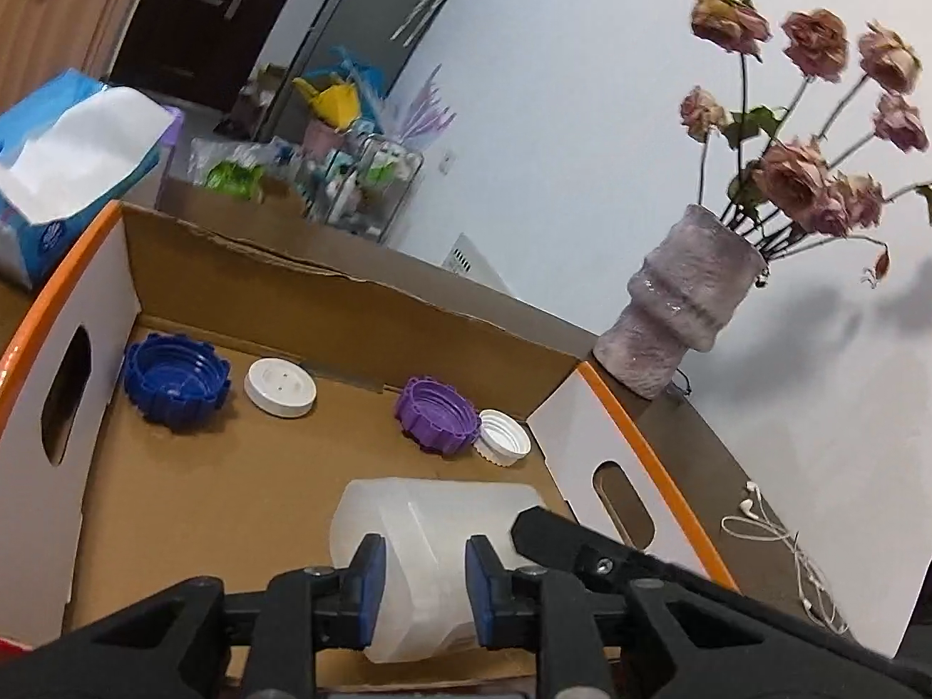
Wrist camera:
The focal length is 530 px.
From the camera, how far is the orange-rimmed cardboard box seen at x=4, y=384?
11.4 cm
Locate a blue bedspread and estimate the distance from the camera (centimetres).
I don't see a blue bedspread.
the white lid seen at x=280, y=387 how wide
4.1 cm
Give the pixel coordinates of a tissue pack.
x=47, y=170
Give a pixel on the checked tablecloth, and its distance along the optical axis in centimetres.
No checked tablecloth in view, so I can't say.
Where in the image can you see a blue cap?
x=177, y=381
